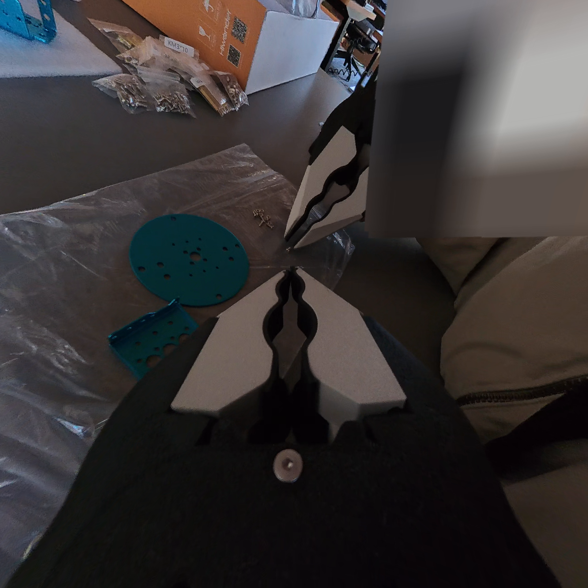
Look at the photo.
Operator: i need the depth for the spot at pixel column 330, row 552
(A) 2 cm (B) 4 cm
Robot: (B)
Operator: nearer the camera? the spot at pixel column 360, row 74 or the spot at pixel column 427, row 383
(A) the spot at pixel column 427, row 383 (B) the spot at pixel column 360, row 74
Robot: (A)
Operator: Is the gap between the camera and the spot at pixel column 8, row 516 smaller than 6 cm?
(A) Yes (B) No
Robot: (B)
